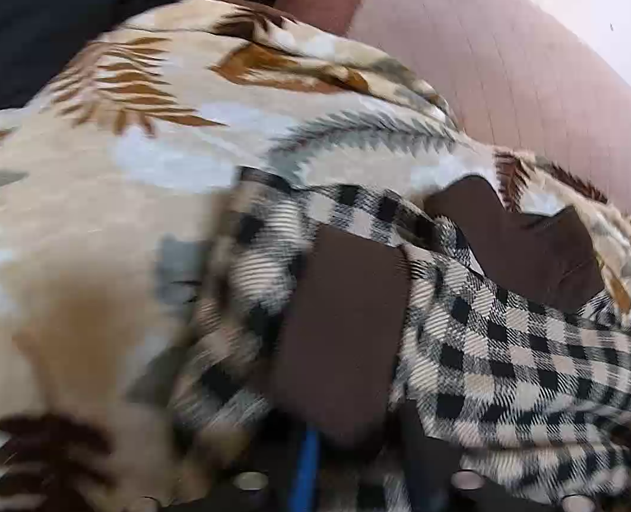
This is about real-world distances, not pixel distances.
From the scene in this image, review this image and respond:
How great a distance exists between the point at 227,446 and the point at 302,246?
0.247 ft

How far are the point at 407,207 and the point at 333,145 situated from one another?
9.7cm

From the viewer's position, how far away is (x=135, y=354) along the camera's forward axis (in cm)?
13.8

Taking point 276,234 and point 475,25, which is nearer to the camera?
point 276,234

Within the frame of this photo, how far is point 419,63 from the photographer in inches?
14.66

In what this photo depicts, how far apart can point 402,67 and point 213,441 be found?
15.74 inches

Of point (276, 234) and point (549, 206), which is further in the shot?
point (549, 206)

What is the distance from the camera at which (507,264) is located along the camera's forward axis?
0.217m

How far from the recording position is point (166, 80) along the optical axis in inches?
9.58

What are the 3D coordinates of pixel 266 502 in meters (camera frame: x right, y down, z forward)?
(-0.013, 0.053, 0.067)

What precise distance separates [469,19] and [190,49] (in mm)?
305

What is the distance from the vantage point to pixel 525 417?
144mm

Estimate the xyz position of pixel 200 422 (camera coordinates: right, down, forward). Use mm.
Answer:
(-40, 54, 110)

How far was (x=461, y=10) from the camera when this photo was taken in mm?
336

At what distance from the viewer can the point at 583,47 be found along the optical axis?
35.6cm

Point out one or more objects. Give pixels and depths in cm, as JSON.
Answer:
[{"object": "leaf-patterned blanket", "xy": [67, 204], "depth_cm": 16.3}, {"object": "pink upholstered cushion", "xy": [530, 73], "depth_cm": 35.7}, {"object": "checked garment", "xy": [530, 358], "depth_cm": 16.3}]

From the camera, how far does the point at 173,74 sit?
0.251 m

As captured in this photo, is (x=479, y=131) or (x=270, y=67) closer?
(x=270, y=67)
